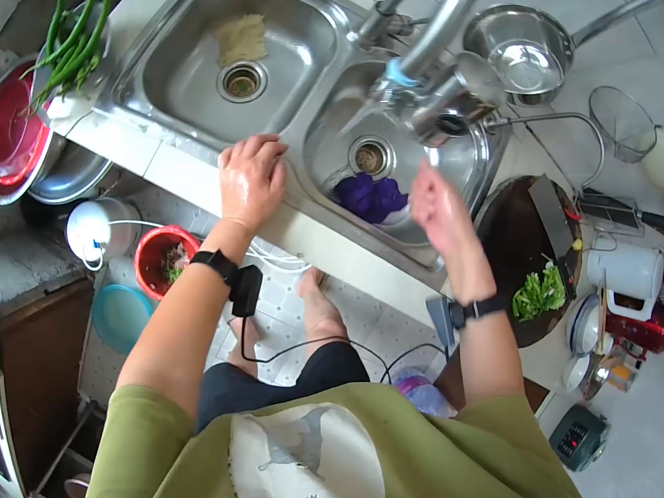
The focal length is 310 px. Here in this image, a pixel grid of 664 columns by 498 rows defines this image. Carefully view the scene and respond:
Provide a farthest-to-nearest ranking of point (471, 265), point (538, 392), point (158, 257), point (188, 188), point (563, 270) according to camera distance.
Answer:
1. point (158, 257)
2. point (538, 392)
3. point (563, 270)
4. point (188, 188)
5. point (471, 265)

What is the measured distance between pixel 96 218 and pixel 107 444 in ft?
2.972

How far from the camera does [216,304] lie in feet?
1.085

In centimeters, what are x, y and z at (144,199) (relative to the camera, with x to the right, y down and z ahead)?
(-79.9, -22.3, 112.1)

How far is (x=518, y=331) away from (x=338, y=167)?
0.550 metres

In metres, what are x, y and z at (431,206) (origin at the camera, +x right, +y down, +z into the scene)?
(0.139, -0.059, 0.405)

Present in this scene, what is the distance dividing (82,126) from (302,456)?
0.588m

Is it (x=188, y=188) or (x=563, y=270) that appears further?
(x=563, y=270)

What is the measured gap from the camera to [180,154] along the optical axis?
41.2cm

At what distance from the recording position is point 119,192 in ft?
3.257

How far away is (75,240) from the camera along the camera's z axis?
0.786 meters

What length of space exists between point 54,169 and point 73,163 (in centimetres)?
8.5

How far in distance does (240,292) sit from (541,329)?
0.679m

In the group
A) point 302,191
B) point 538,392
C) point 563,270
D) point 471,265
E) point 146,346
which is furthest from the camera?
point 538,392

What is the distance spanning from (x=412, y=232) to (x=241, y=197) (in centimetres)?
38.9

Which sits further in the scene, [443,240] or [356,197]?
[356,197]

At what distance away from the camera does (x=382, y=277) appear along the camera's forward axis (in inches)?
21.22

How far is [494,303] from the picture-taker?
55.0 cm

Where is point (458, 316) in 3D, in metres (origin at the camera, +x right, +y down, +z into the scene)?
(0.167, 0.086, 0.369)

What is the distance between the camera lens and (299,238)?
498 millimetres

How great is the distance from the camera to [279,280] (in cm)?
128.5

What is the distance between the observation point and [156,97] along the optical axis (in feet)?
1.569

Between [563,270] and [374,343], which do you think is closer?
[563,270]
